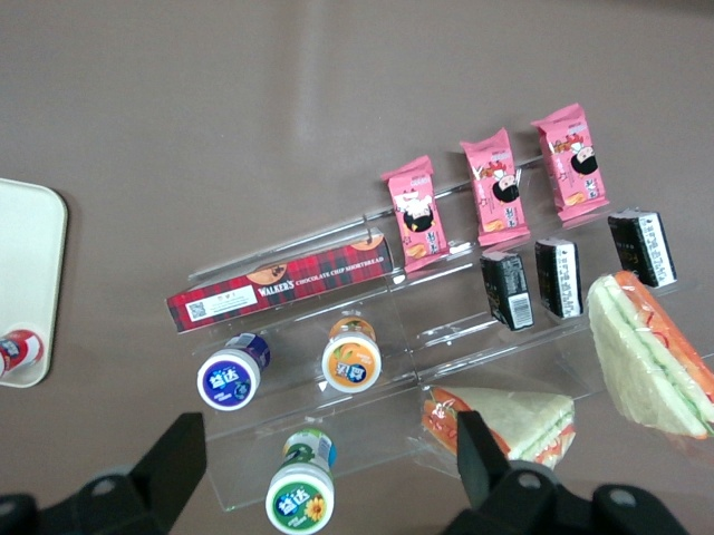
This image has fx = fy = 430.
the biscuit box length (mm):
236
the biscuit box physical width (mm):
42
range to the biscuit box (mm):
445
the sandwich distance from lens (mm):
352
